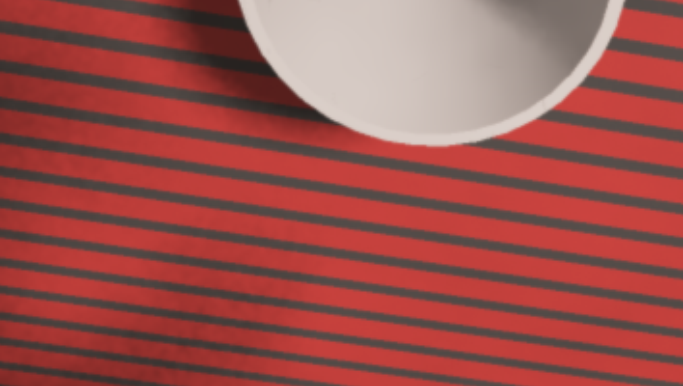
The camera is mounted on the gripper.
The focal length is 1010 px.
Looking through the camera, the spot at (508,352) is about 378 mm away.
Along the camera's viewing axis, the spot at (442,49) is 254 mm out.
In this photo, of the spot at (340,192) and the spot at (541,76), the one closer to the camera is the spot at (541,76).
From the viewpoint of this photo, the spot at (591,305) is 360 mm away.
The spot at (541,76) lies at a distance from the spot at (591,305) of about 154 mm.
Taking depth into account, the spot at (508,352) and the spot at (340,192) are 95 mm apart.
